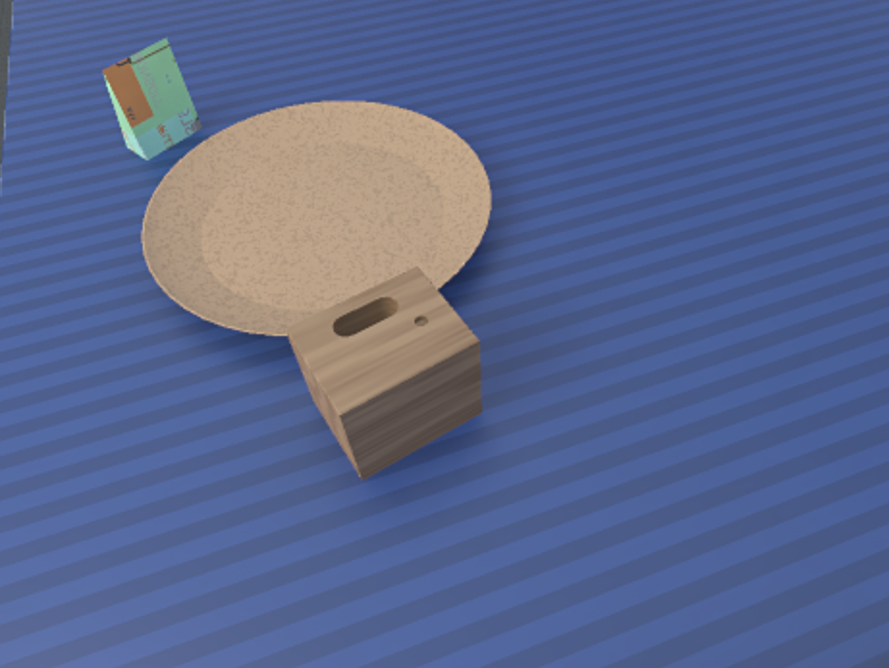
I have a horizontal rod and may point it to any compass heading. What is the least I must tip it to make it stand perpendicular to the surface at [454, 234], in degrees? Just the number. 67
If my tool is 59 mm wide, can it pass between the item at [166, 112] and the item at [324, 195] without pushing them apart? nope
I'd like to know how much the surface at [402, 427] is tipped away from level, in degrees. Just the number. 90
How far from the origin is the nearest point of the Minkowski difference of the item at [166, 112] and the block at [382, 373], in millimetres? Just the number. 235
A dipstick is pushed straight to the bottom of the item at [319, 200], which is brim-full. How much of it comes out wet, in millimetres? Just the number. 13
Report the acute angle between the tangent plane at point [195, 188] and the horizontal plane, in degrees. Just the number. 24
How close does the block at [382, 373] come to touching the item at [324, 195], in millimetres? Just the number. 12
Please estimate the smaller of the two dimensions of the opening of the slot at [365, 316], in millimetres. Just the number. 12
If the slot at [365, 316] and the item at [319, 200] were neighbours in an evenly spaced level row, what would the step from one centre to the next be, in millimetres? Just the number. 130
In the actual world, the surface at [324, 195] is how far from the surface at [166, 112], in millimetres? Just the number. 127
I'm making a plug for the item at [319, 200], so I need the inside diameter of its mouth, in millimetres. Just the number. 199
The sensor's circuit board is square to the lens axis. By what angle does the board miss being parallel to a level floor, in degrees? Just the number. 39
